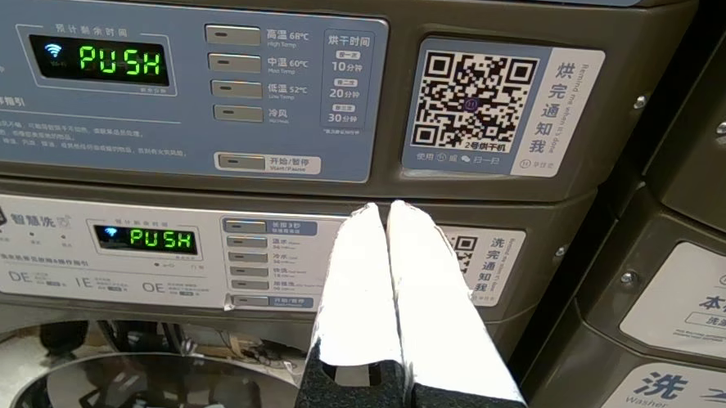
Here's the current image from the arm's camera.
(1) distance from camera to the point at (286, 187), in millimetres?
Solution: 343 mm
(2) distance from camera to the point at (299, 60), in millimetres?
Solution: 286 mm
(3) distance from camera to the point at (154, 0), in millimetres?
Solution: 264 mm
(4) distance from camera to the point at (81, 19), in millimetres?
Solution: 269 mm
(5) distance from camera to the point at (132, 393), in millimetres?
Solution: 550 mm
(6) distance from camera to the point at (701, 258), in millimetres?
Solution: 380 mm
